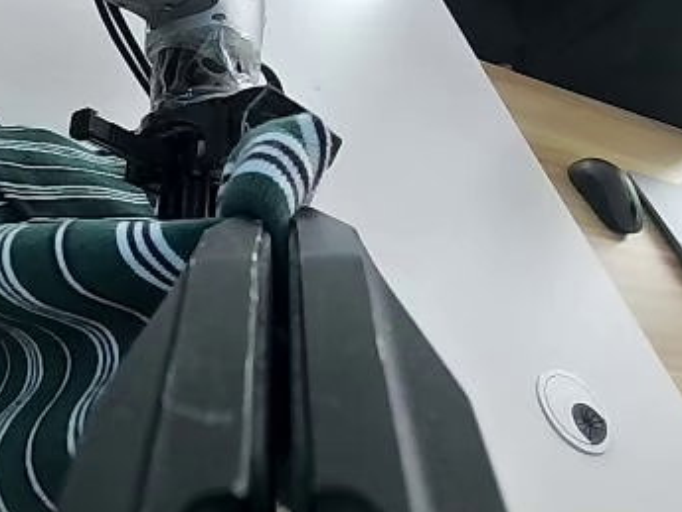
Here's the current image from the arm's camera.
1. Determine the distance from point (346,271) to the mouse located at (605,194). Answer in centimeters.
72.5 cm.
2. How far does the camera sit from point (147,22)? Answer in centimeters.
29.0 cm.
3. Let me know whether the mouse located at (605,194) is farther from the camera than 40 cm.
Yes.
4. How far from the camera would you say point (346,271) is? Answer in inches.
2.9 in.
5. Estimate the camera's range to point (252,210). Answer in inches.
3.5 in.
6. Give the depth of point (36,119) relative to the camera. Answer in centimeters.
39.5 cm.
